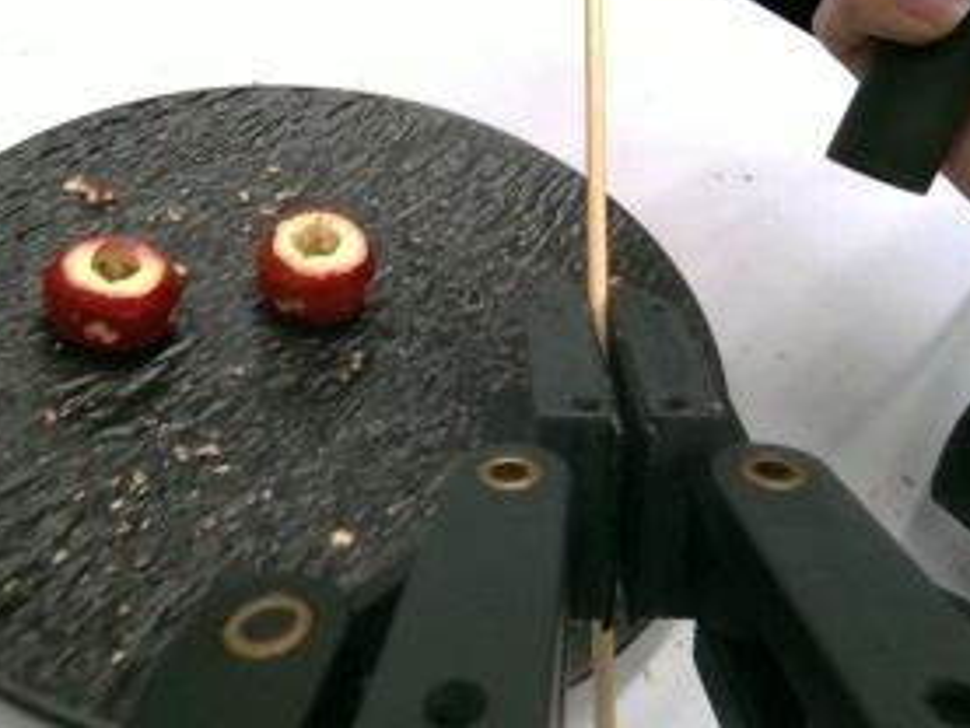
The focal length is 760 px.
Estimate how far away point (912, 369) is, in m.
0.270
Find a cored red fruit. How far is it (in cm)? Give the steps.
Location: (113, 281)
Edge pixels: (112, 239), (112, 351)
Size in pixels = 351 − 239 = 112 px
Actual size ≈ 2.7 cm
Depth = focal length × actual size / size in pixels = 760 × 2.7 / 112 = 18.3 cm
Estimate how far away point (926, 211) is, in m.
0.353
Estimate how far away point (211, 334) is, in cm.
19.6
